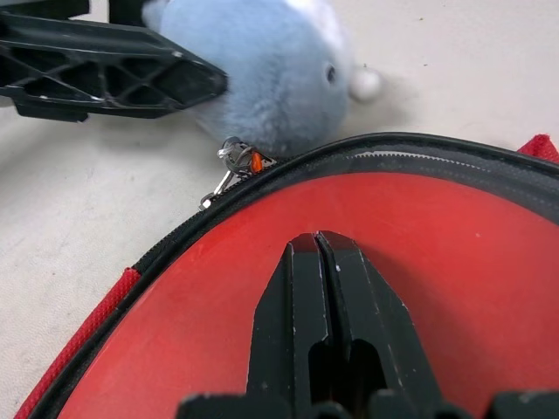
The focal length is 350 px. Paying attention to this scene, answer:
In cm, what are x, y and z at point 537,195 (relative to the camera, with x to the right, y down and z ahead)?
(8.1, -0.4, 10.5)

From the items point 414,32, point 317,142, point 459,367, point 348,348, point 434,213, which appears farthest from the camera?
point 414,32

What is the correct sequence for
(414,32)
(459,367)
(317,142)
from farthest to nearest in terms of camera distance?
(414,32) → (317,142) → (459,367)

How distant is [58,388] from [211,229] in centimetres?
6.4

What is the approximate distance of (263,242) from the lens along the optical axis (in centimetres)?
11.0

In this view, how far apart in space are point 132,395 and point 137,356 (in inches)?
0.40

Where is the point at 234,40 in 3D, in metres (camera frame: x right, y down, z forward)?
(-0.014, -0.057, 0.115)

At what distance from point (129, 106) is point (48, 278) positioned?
79mm

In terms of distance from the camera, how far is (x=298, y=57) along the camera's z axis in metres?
0.12

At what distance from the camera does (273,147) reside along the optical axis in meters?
0.13

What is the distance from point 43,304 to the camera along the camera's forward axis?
0.13 m

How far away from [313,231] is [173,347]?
0.175 feet

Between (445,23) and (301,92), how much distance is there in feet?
0.47

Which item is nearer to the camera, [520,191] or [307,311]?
[307,311]

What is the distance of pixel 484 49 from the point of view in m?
0.18

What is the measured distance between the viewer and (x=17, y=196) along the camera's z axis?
17.2 centimetres

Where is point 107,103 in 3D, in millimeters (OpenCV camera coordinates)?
(-61, -39, 125)

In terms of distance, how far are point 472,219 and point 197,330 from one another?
0.09 m

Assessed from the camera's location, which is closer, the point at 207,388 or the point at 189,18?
the point at 207,388

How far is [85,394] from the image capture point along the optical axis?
0.09 metres

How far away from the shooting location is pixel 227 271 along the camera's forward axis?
0.350 ft

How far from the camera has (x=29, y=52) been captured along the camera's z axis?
111 millimetres

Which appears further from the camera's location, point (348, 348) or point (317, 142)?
point (317, 142)
